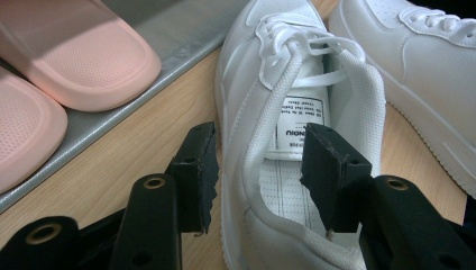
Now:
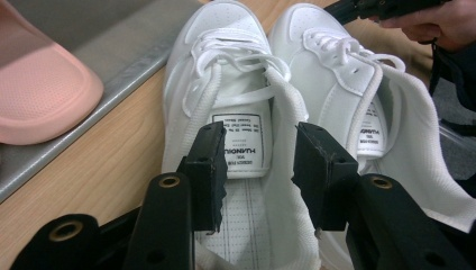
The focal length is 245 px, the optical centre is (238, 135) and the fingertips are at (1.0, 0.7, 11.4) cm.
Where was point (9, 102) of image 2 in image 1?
[79, 69]
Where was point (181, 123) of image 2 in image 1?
[258, 96]
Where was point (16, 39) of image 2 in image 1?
[84, 13]
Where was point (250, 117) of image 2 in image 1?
[313, 101]
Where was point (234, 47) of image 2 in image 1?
[303, 30]
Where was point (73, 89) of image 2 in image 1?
[136, 62]
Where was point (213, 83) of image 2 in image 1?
[296, 60]
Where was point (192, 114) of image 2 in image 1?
[273, 88]
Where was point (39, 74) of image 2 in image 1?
[106, 46]
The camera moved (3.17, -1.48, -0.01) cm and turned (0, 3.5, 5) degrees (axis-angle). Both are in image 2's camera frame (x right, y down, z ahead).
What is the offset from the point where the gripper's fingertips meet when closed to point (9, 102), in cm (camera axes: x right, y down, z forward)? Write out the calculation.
In image 1: (79, 69)
Lens distortion: small
Corrected for the turn = (79, 69) rotated by (0, -3.5, -5) degrees = (51, 81)
Parallax in x = 51 − 9 = 42 px
Pixels from centre = 51 − 238 = -187 px
Depth = (focal length × move right − pixels from centre × move ahead) ÷ parallax = (245 × 3.17 − (-187) × (-0.01)) ÷ 42 = (776.65 − 1.87) ÷ 42 = 774.78 ÷ 42 = 18.4 cm
Right of the camera ≈ -17.4 cm
Down from the camera ≈ -2.5 cm
Offset = (right, down, depth) − fingertips = (-17.4, -2.5, 18.4) − (1.0, 0.7, 11.4) = (-18.4, -3.2, 7.0) cm
Would closing now pinch that exact spot? no
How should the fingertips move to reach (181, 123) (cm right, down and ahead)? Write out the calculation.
In image 1: (258, 96)
Lens distortion: small
Corrected for the turn = (258, 96) rotated by (0, -3.5, -5) degrees = (240, 95)
Parallax in x = 240 − 181 = 59 px
Pixels from centre = 240 − 238 = 2 px
Depth = (focal length × move right − pixels from centre × move ahead) ÷ parallax = (245 × 3.17 − 2 × (-0.01)) ÷ 59 = (776.65 − (-0.02)) ÷ 59 = 776.67 ÷ 59 = 13.2 cm
Right of the camera = (x − centre x) × depth ÷ focal length = (181 − 238) × 13.2 ÷ 245 = -3.1 cm
Down from the camera = (y − centre y) × depth ÷ focal length = (123 − 135) × 13.2 ÷ 245 = -0.6 cm
Offset = (right, down, depth) − fingertips = (-3.1, -0.6, 13.2) − (1.0, 0.7, 11.4) = (-4.1, -1.3, 1.8) cm
Would closing now pinch that exact spot? no
